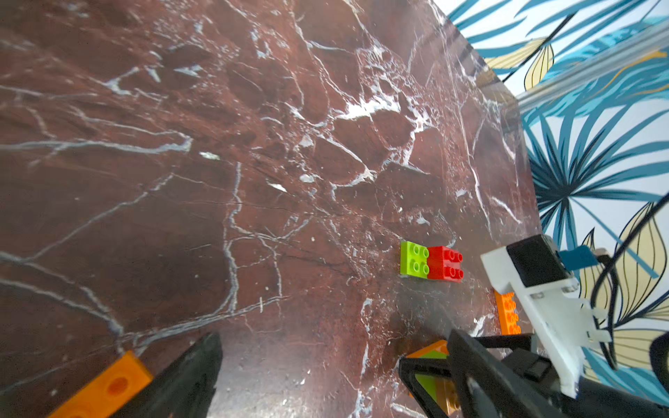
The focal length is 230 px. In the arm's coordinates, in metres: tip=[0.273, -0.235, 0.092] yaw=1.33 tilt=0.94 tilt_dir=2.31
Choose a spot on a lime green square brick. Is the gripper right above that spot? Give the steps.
Lime green square brick: at (414, 253)
Spot straight below the gripper: (261, 316)
Error right in the picture ≈ 0.150 m
Error up in the picture ≈ 0.045 m
Picture right, in the arm's axes = (cos(yaw), sin(yaw)) = (cos(1.33), sin(1.33)) = (0.238, 0.971)
Picture up, in the arm's axes = (-sin(yaw), cos(yaw)) = (-0.971, 0.238)
Move = error right · picture right + error up · picture up = 0.150 · (0.238, 0.971) + 0.045 · (-0.971, 0.238) = (-0.008, 0.156) m
Goal = tip + move = (0.273, -0.235) + (-0.008, 0.156) = (0.265, -0.079) m
Distance to move = √((-0.008)² + 0.156²) = 0.156 m
Lined up (within 0.02 m)? 0.156 ≥ 0.02, so no
